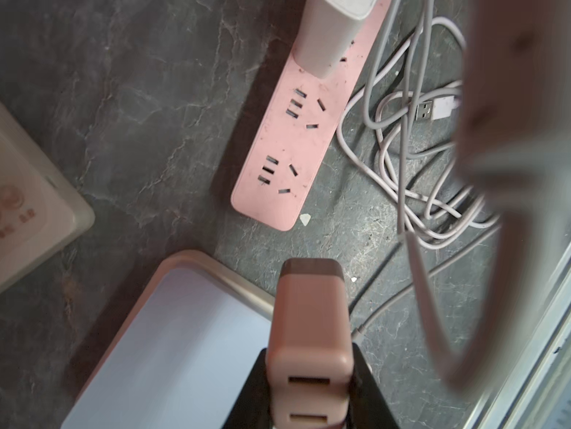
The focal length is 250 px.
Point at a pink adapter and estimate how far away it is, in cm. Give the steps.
Position in the image: (310, 334)
Edges: (267, 348), (352, 348)
Span in the image = 352 - 267 = 85 px
Actual span ≈ 2.5 cm
Distance from the camera = focal length × actual span / span in the image = 250 × 2.5 / 85 = 7.4 cm
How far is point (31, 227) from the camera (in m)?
0.14
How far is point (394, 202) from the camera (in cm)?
20.3
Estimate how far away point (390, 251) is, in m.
0.21
